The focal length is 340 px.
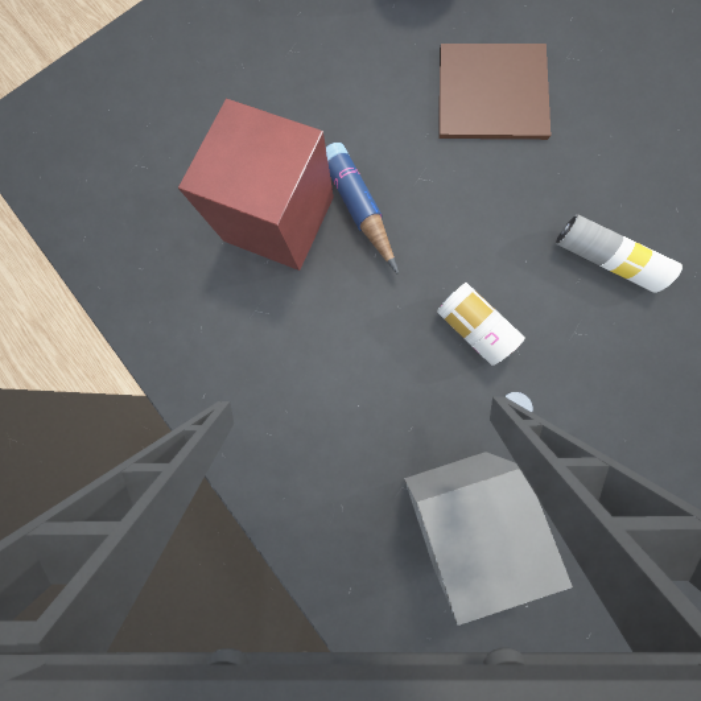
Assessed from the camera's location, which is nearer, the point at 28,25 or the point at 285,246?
the point at 285,246

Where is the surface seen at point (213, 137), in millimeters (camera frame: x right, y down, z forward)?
(-78, -121, 192)

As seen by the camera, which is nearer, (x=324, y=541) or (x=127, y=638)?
(x=324, y=541)

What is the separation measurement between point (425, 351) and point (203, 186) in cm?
16.6

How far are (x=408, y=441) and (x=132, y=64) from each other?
372 millimetres

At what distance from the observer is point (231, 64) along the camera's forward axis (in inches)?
10.79

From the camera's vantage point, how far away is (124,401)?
2.585 ft

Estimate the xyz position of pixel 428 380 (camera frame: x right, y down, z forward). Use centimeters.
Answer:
(5.2, 2.0, 22.4)

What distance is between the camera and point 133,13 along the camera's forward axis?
11.31 inches

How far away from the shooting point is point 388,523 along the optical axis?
0.21 m

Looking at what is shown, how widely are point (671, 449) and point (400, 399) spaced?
0.17m

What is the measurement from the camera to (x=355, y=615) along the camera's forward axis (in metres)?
0.20

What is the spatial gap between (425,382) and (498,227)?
123mm

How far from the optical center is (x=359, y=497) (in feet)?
0.70

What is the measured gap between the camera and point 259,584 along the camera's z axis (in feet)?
2.38

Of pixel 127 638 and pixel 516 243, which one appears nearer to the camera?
pixel 516 243

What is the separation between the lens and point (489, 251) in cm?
23.7
